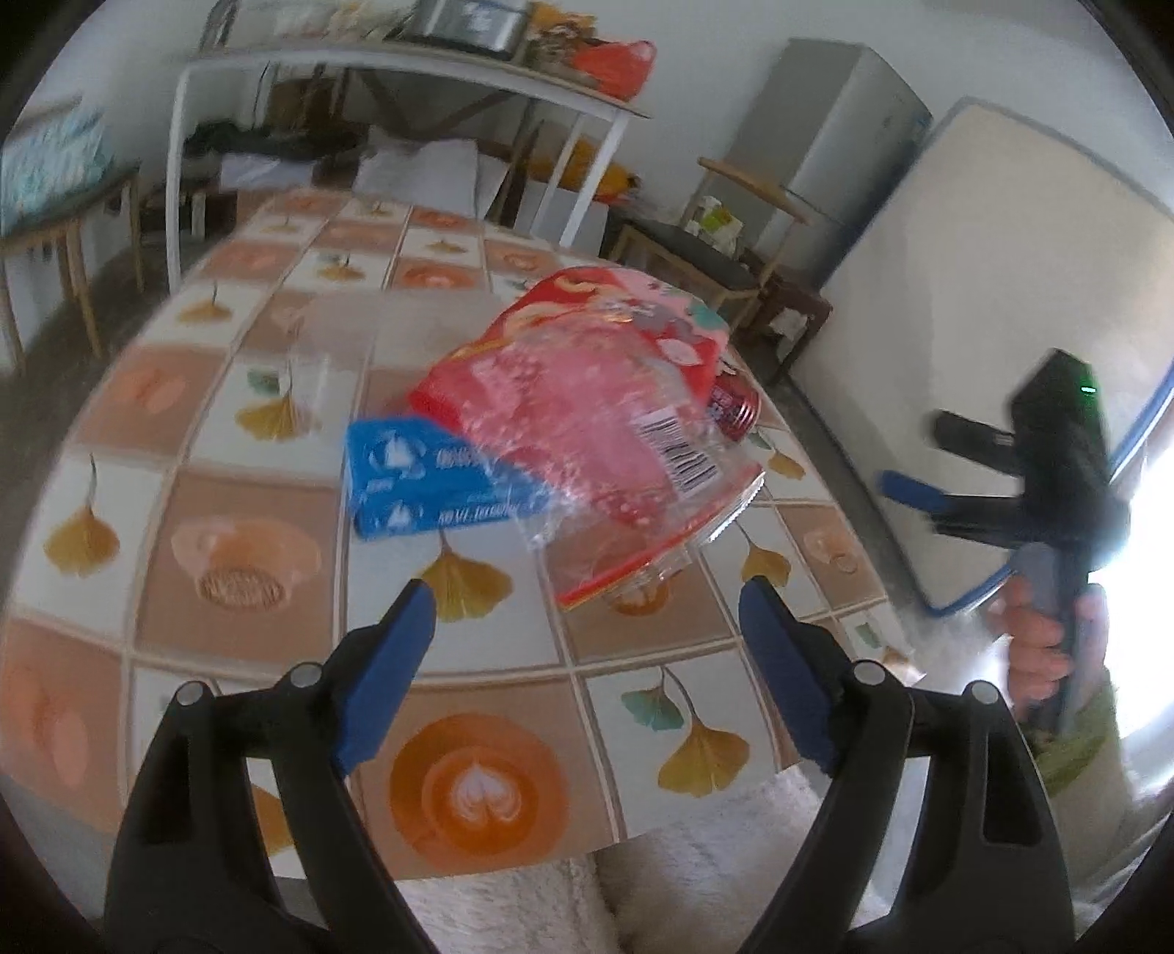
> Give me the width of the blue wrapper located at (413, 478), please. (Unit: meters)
About 0.046 meters across.
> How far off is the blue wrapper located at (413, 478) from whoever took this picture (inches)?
Depth: 7.2 inches.
